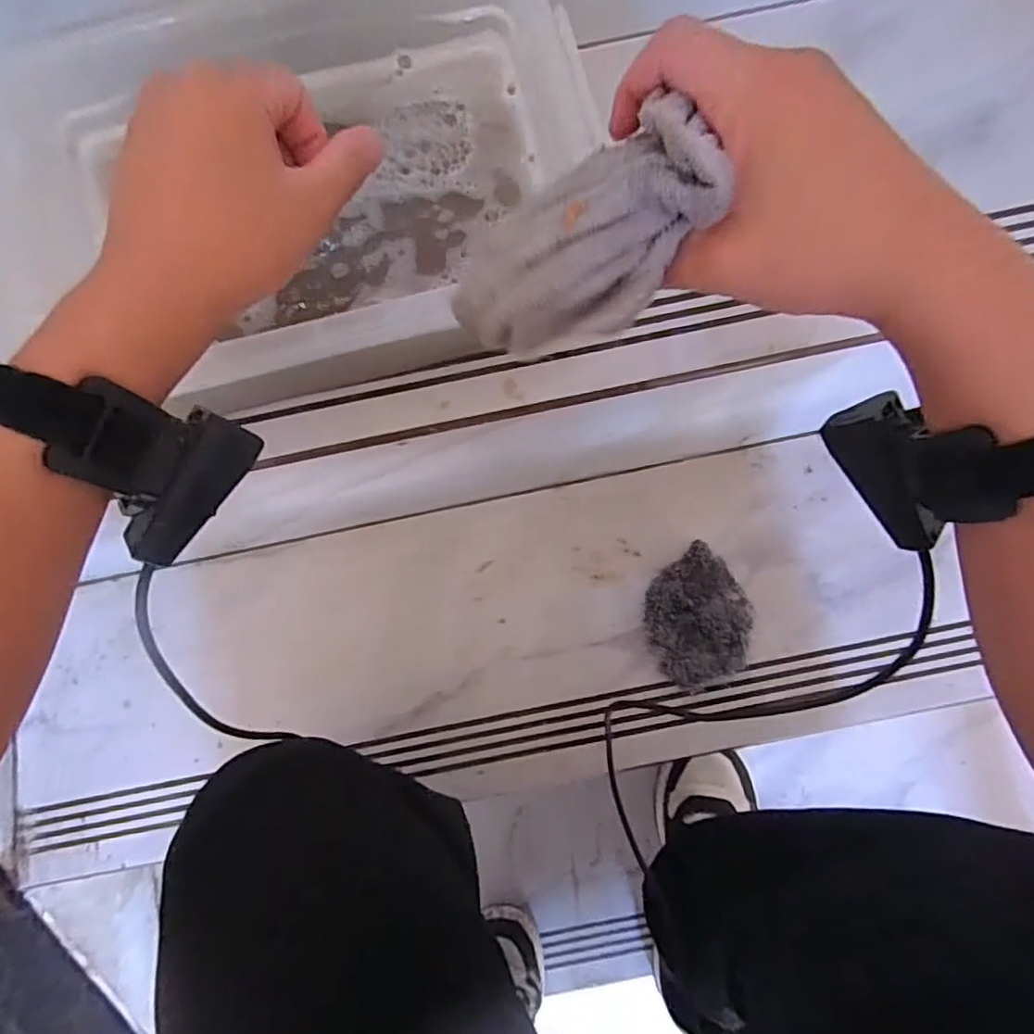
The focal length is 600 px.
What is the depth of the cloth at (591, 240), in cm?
24.1
